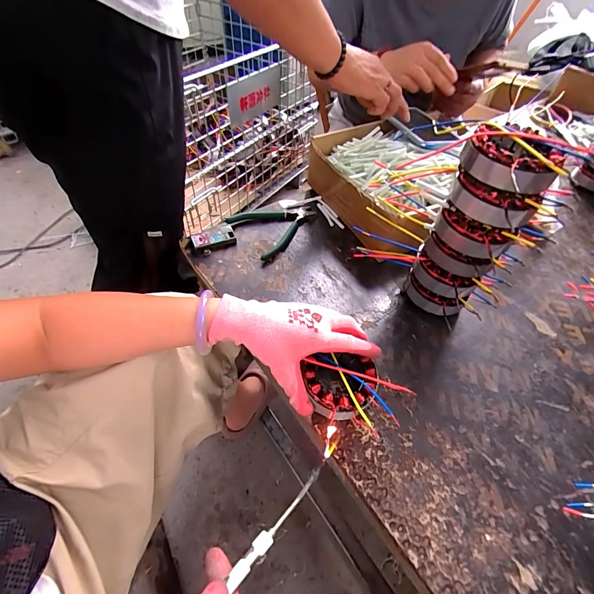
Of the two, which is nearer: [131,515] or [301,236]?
[131,515]

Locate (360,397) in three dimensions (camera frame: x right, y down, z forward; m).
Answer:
(0.068, 0.107, 0.350)

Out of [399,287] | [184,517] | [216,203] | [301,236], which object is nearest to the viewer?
[399,287]

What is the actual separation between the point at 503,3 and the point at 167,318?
91.1 centimetres

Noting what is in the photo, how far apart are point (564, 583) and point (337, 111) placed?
1.082 meters

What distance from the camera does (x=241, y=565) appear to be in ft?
0.873

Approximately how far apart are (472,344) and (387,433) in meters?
0.182

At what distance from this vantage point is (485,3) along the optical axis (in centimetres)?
67.1

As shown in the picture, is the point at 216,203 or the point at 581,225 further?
the point at 216,203

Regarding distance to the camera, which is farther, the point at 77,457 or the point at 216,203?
the point at 216,203

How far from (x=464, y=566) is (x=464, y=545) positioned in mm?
16

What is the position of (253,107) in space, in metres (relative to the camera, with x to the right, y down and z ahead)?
(-0.140, -0.604, 1.046)

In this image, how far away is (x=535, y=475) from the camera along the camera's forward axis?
0.349m

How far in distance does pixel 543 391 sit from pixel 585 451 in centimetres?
7.1

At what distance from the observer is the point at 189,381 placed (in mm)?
424

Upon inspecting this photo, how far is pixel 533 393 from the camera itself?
40.5cm

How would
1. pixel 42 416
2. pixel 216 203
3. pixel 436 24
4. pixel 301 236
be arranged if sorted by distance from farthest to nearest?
pixel 216 203, pixel 436 24, pixel 301 236, pixel 42 416

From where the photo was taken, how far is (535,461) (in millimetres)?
358

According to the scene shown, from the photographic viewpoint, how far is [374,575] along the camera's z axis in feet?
1.946

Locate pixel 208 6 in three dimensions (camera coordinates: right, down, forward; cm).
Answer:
(-36.1, -119.1, 134.3)

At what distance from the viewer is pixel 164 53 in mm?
454

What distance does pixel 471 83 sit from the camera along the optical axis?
634mm

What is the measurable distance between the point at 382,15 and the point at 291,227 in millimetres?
511
